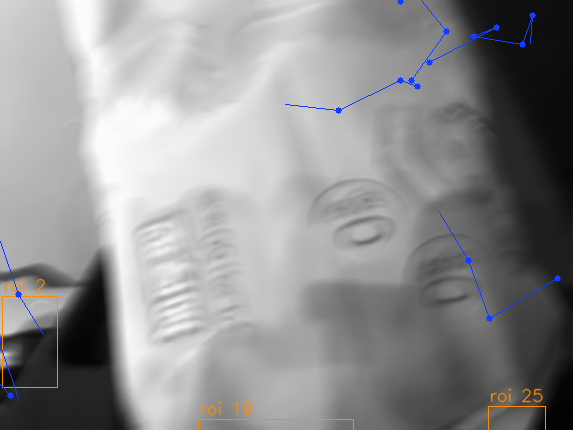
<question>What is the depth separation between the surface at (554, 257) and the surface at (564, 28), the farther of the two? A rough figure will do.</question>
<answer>Approximately 3 cm</answer>
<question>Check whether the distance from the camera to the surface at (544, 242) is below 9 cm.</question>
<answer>No</answer>
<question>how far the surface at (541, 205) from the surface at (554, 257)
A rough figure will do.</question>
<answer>Approximately 2 cm</answer>
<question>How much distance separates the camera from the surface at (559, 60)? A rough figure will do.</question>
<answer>Approximately 20 cm</answer>
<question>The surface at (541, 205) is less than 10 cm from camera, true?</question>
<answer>No</answer>
